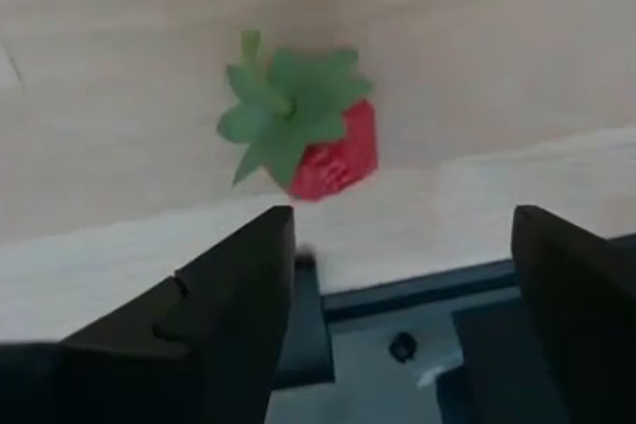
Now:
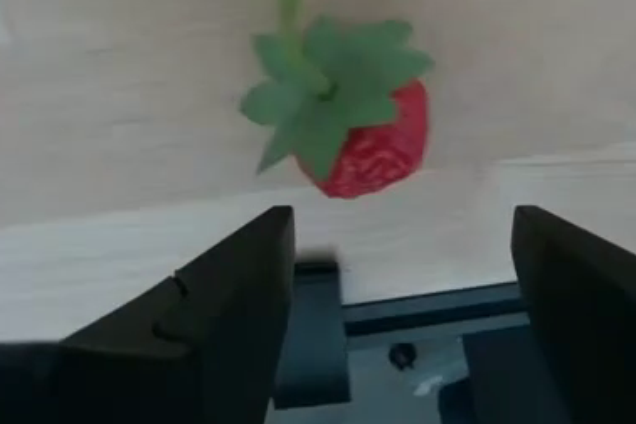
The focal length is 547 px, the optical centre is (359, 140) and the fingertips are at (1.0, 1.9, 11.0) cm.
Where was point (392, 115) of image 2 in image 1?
[342, 131]
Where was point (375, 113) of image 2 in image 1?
[328, 129]
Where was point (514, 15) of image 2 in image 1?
[447, 38]
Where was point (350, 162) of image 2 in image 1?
[309, 171]
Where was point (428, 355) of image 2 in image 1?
[402, 336]
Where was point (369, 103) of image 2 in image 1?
[323, 121]
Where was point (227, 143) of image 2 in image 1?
[206, 160]
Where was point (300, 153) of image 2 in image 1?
[269, 165]
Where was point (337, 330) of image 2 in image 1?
[317, 318]
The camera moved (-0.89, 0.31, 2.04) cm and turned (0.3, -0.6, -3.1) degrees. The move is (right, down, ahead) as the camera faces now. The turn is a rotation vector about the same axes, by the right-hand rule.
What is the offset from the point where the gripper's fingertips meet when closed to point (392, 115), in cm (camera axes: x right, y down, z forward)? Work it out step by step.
Match in image 1: (342, 131)
Lens distortion: small
With the camera's turn undone = (342, 131) rotated by (-0.3, 0.6, 3.1) degrees = (348, 133)
Shift in x = 348 - 392 = -44 px
Pixels from centre = 348 - 359 = -11 px
Depth = (focal length * move right - pixels from centre * move ahead) / shift = (547 * (-0.89) - (-11) * 2.04) / (-44) = (-486.83 - (-22.44)) / (-44) = -464.39 / (-44) = 10.6 cm
Right of the camera = (x - centre x) * depth / focal length = (392 - 359) * 10.6 / 547 = 0.6 cm
Down from the camera = (y - centre y) * depth / focal length = (115 - 140) * 10.6 / 547 = -0.5 cm
Offset = (right, down, depth) - fingertips = (0.6, -0.5, 10.6) - (1.0, 1.9, 11.0) = (-0.4, -2.4, -0.4) cm
Between the fingers? no
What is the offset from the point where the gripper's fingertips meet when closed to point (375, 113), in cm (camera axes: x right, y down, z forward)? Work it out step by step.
Match in image 1: (328, 129)
Lens distortion: small
With the camera's turn undone = (328, 129) rotated by (-0.3, 0.6, 3.1) degrees = (334, 130)
Shift in x = 334 - 375 = -41 px
Pixels from centre = 334 - 359 = -25 px
Depth = (focal length * move right - pixels from centre * move ahead) / shift = (547 * (-0.89) - (-25) * 2.04) / (-41) = (-486.83 - (-51)) / (-41) = -435.83 / (-41) = 10.6 cm
Right of the camera = (x - centre x) * depth / focal length = (375 - 359) * 10.6 / 547 = 0.3 cm
Down from the camera = (y - centre y) * depth / focal length = (113 - 140) * 10.6 / 547 = -0.5 cm
Offset = (right, down, depth) - fingertips = (0.3, -0.5, 10.6) - (1.0, 1.9, 11.0) = (-0.7, -2.4, -0.4) cm
Between the fingers? no
